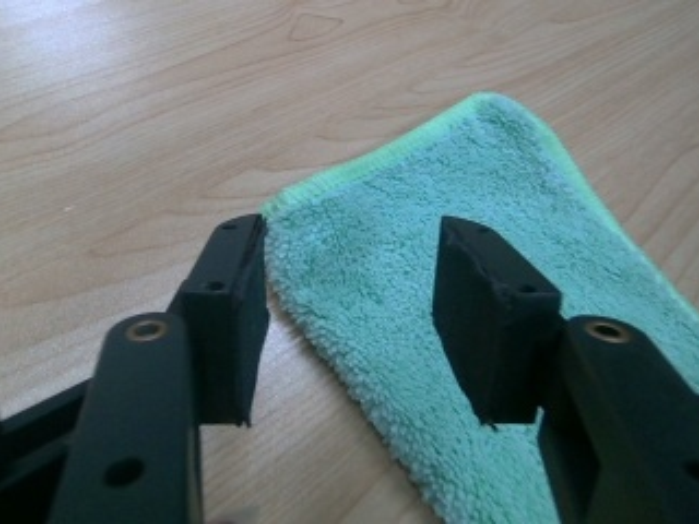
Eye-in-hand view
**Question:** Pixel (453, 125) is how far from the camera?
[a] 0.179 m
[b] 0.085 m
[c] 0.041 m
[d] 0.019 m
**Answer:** [a]

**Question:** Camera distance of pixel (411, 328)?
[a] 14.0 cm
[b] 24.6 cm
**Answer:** [a]

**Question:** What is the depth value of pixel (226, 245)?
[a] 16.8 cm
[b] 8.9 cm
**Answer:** [b]

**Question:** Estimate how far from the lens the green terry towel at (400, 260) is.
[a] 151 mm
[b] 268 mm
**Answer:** [a]

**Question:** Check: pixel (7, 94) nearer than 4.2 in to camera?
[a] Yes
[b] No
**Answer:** [b]

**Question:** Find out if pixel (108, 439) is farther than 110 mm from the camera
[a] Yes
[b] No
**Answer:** [b]

